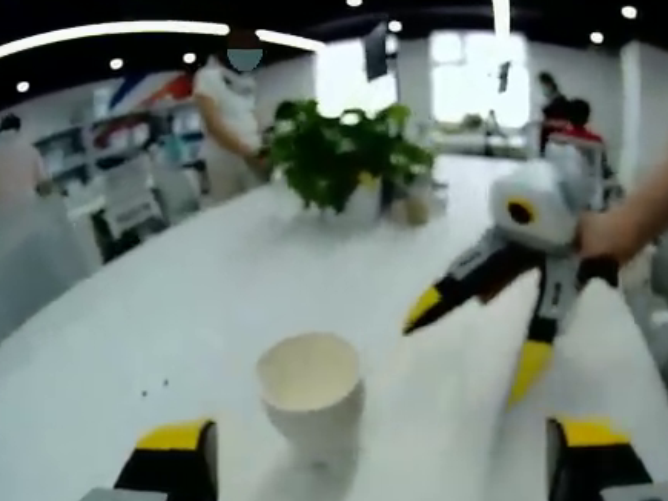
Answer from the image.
the white table near (140, 337) range from camera ... 17.5 inches
distant one of the surface at (327, 218), the potted green plant near (347, 160) ... the surface at (327, 218)
nearer item, the surface at (145, 117) vs the surface at (449, 443) ... the surface at (449, 443)
depth at the surface at (301, 360) ... 8.0 inches
farther of the surface at (515, 23) and the surface at (515, 206) ... the surface at (515, 23)
3D distance between the white table near (140, 337) and the potted green plant near (347, 160) ... 20.1 inches
